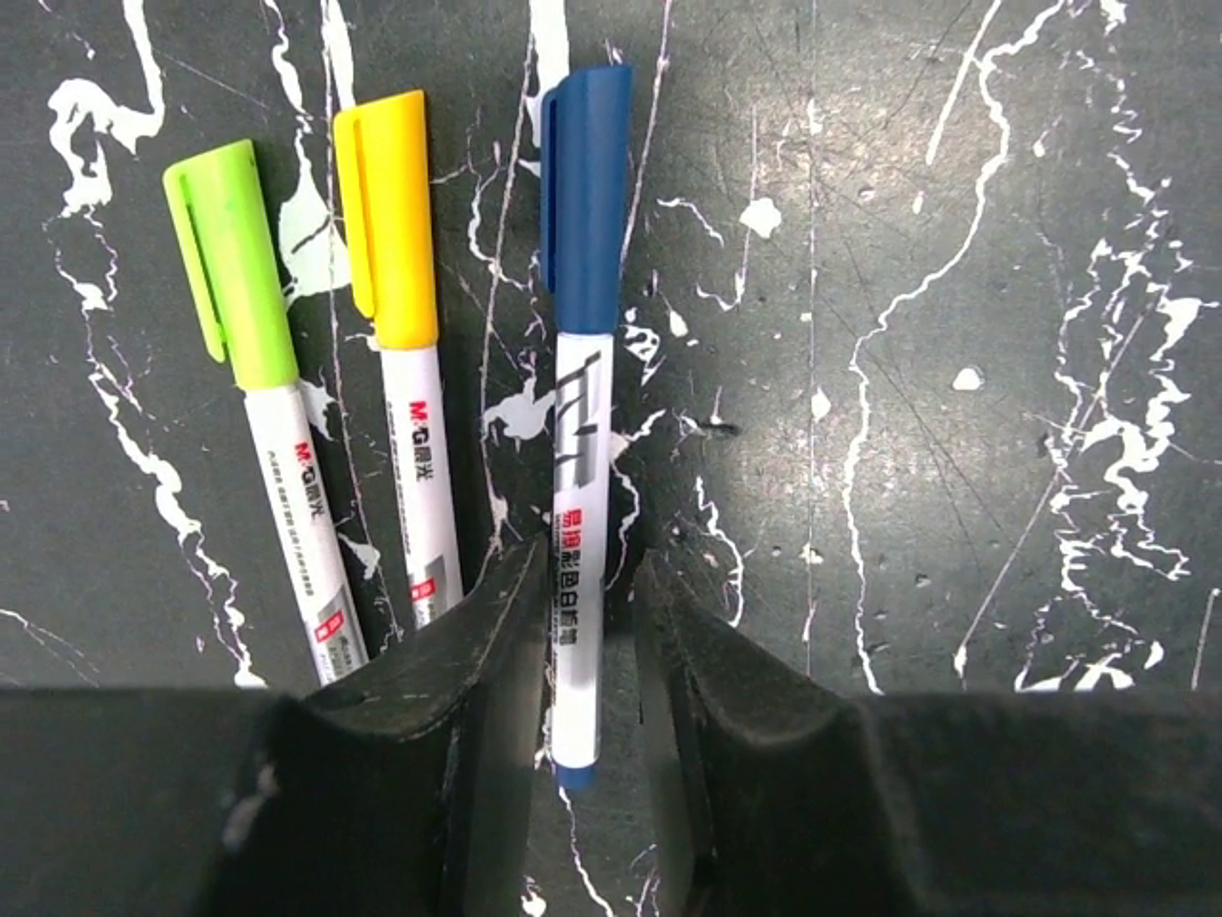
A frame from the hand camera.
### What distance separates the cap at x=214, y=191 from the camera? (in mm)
123 mm

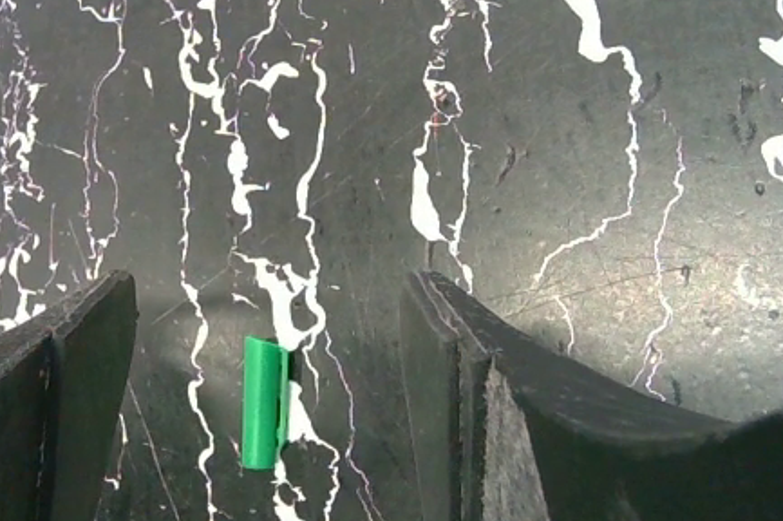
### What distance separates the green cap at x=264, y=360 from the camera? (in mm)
232 mm

